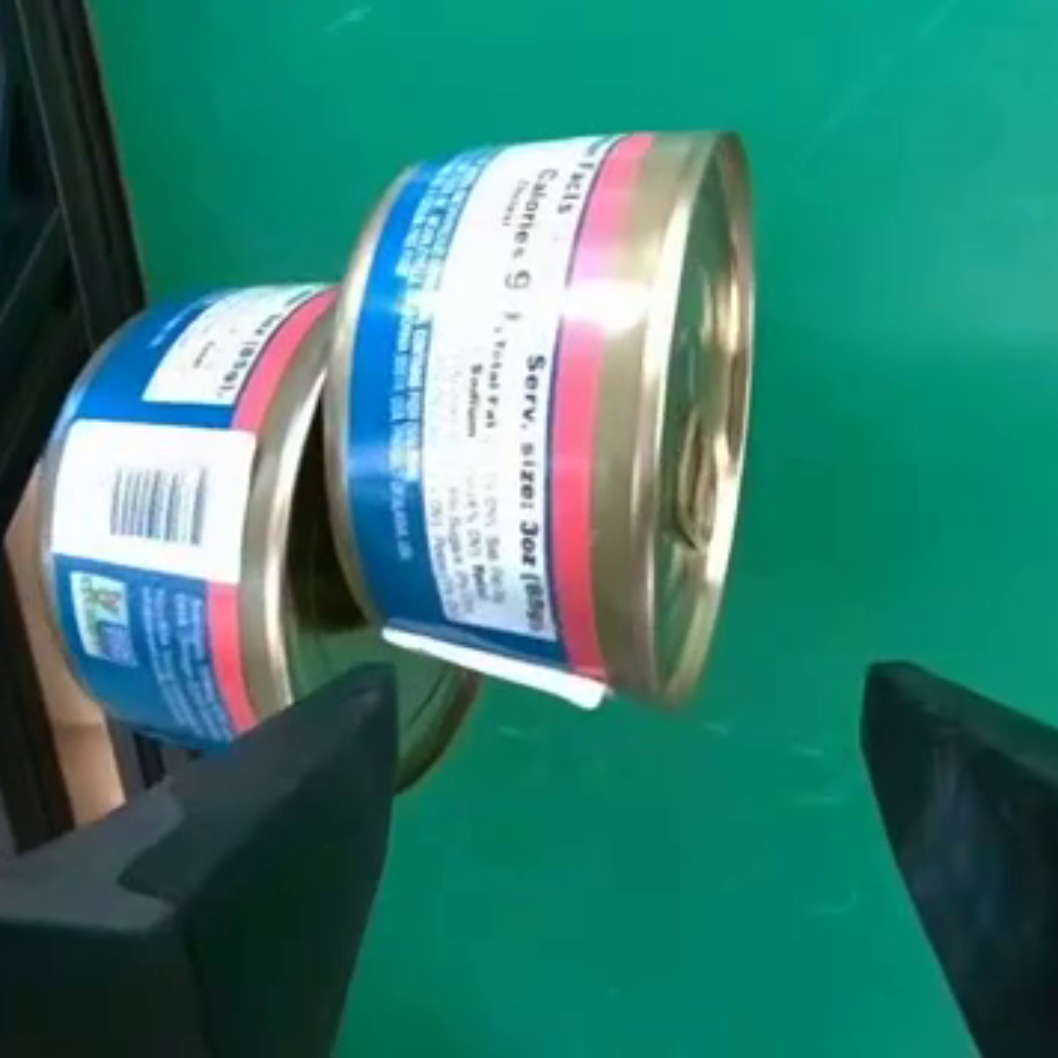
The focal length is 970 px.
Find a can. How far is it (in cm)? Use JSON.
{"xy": [548, 310], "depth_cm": 11.0}
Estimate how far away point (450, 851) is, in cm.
22.7
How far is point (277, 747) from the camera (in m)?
0.081
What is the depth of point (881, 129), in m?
0.167
